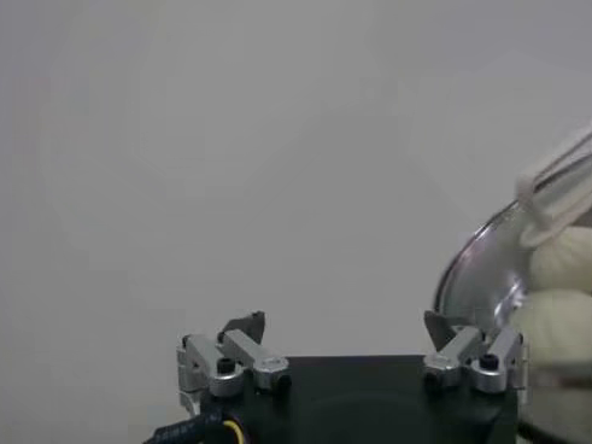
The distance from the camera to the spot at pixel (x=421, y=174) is 0.58 m.
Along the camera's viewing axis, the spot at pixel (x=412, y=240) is 0.59 m out.
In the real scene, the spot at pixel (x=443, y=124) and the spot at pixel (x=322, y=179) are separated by 0.19 m, point to point.
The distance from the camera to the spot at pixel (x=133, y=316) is 0.62 m.
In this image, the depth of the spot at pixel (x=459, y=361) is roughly 0.16 m.
